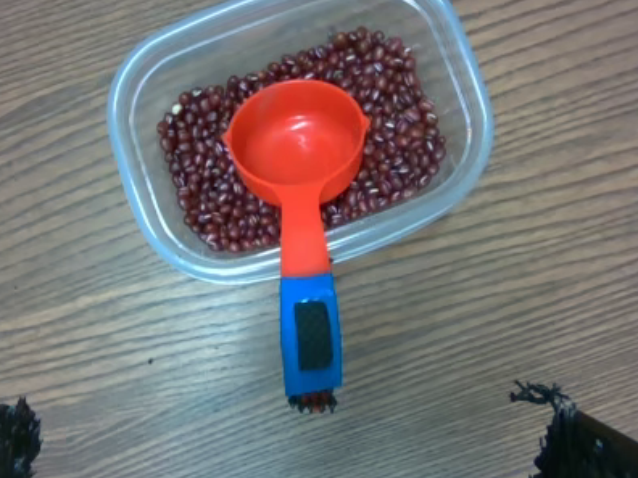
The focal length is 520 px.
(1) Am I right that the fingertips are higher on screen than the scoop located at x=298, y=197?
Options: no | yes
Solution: no
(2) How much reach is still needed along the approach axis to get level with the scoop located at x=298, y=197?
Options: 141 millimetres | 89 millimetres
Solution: 141 millimetres
